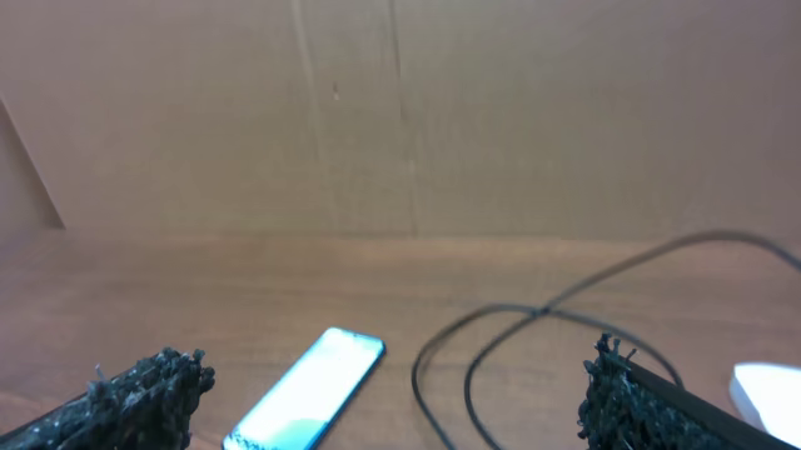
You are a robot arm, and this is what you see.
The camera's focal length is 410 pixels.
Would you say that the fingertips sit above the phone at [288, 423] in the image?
yes
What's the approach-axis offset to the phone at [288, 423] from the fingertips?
around 0.172m
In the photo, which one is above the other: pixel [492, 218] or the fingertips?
pixel [492, 218]
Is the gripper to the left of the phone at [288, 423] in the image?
no
